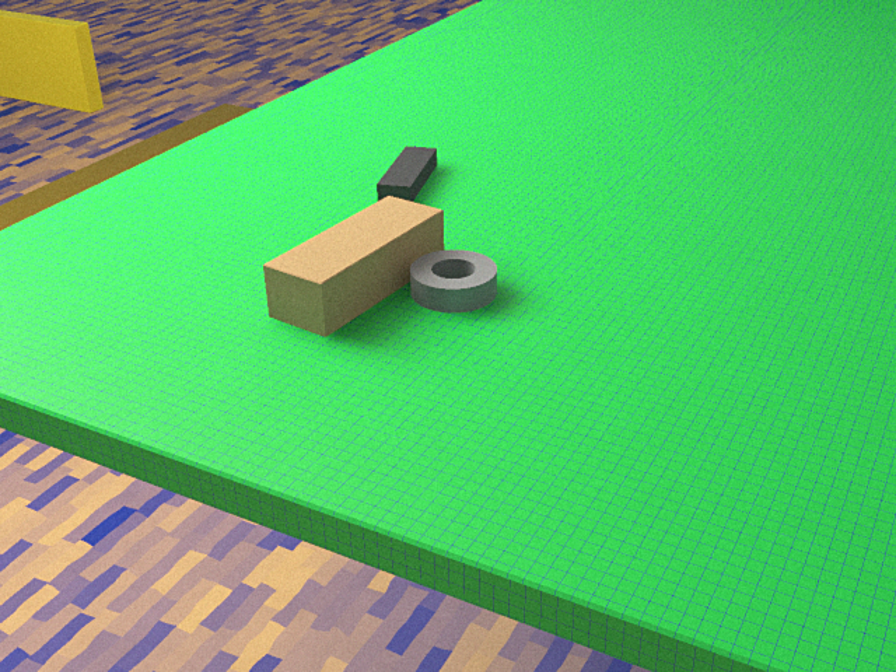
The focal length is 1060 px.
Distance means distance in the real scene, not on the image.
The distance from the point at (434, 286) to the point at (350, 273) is 60 mm.
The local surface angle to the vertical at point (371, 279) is 0 deg.
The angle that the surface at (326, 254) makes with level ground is 0 deg.
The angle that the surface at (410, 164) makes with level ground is 0 deg.
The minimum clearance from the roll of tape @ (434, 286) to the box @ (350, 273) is 5 mm.
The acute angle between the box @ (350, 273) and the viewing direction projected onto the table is 35 deg.
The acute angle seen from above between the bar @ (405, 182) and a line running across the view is 77 deg.
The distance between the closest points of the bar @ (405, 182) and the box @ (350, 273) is 78 mm.
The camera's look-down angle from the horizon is 31 deg.
